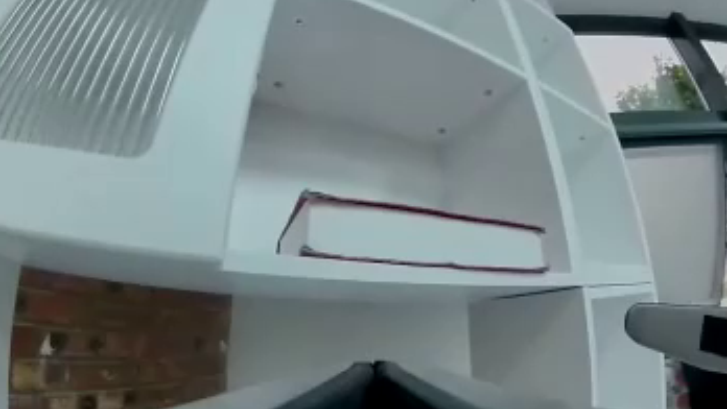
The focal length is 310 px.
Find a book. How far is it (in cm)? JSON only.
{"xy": [324, 228], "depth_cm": 24.3}
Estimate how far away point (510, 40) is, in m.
0.51
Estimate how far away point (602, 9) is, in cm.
134.0
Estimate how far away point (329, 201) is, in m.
0.25
